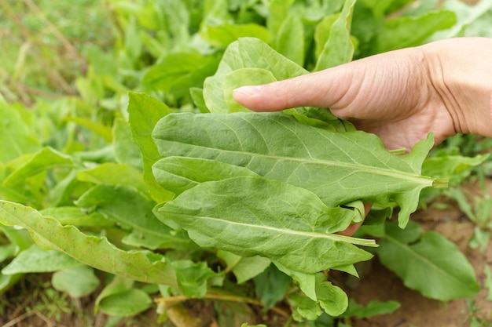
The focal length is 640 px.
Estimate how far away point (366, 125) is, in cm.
41.8
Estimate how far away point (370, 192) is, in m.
0.353
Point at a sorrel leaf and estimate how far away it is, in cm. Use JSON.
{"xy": [302, 155], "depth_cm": 36.4}
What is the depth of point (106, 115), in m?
0.598
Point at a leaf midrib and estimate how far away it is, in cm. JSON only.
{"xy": [325, 162], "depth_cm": 36.3}
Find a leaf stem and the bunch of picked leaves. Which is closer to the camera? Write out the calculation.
Leaf stem: at (220, 297), depth ≈ 44.6 cm
Bunch of picked leaves: at (280, 177), depth ≈ 35.9 cm
Comparison: 35.9 < 44.6
Closer to the camera: bunch of picked leaves
